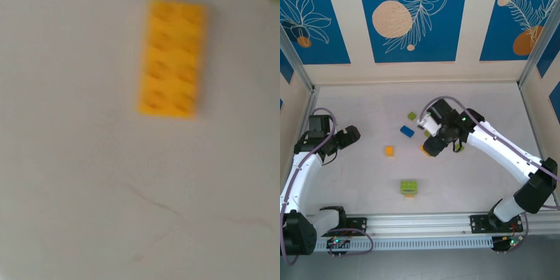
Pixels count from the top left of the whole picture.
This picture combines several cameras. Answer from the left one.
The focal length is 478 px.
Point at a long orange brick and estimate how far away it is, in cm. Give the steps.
Pixel: (172, 57)
Endpoints: (167, 116), (177, 1)
Apparent size = sqrt((177 - 167)^2 + (116 - 1)^2) = 115 px
Actual size: about 6.4 cm
Distance from the camera = focal length * actual size / apparent size = 478 * 6.4 / 115 = 26.6 cm
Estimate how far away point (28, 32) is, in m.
0.275
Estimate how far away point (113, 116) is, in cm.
28.0
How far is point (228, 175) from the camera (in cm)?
28.6
